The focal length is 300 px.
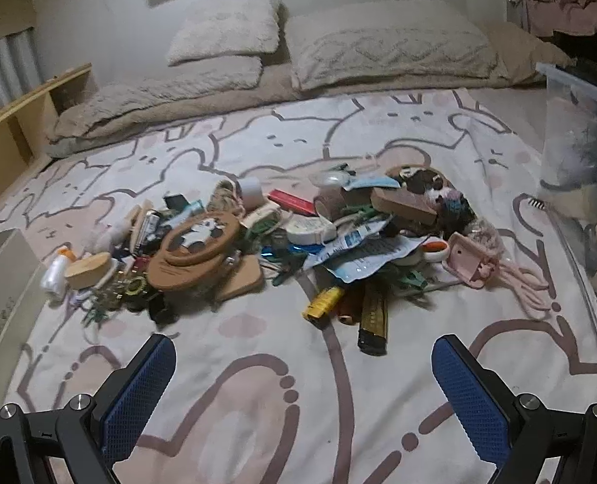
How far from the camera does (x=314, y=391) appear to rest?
216 millimetres

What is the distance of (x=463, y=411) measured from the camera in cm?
7.7

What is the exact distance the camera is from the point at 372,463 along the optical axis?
16.2 cm

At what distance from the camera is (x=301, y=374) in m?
0.229

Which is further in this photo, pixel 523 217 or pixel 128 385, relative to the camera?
pixel 523 217

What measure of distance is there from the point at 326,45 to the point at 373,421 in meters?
0.910

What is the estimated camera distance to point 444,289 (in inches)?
10.40

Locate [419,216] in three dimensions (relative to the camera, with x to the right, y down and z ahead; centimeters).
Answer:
(13.4, -2.9, 31.4)

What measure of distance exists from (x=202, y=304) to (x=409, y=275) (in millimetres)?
207

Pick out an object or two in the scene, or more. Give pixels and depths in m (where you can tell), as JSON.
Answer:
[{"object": "yellow tube", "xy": [324, 301], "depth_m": 0.267}, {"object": "dark flat bar", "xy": [374, 317], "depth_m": 0.249}, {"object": "pink gadget", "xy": [470, 262], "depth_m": 0.256}, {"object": "white box", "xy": [4, 286]}]

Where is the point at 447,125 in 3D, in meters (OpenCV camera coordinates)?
(0.303, -0.241, 0.532)

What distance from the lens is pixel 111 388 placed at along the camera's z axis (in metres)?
0.069

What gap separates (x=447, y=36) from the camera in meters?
0.694

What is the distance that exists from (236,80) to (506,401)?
0.926m

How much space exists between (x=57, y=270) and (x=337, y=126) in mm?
579

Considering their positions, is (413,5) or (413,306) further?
(413,5)

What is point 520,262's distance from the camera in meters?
0.263

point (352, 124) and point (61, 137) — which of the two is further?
point (61, 137)
